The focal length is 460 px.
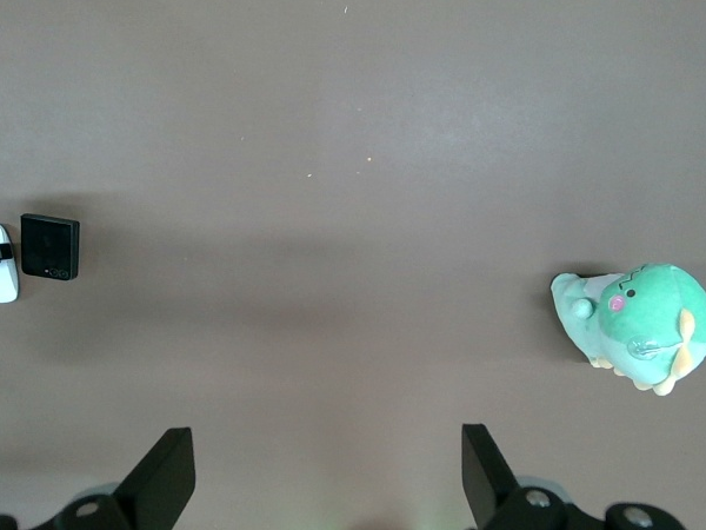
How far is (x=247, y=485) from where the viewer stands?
69.9 cm

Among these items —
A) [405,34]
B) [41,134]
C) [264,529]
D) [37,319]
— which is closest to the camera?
[405,34]

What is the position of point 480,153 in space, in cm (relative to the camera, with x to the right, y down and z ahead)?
(16.3, -14.2, 57.9)

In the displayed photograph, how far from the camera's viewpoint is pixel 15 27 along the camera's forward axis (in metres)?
0.58

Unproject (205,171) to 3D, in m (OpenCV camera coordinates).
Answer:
(-0.196, -0.124, 0.605)

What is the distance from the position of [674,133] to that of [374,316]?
44.5 cm

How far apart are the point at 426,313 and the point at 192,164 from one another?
37.3cm

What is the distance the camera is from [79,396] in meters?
0.69

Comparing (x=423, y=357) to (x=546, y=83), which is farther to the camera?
(x=423, y=357)

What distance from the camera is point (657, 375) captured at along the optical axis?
0.45 metres

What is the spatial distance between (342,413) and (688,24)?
663mm

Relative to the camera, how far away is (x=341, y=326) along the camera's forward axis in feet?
2.09

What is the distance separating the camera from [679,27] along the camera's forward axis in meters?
0.53

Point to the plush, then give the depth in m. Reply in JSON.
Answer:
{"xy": [631, 325], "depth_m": 0.453}

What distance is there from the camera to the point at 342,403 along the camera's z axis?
0.66 metres

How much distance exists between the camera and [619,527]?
0.300 ft

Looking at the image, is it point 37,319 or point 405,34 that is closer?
point 405,34

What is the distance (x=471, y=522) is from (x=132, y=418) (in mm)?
540
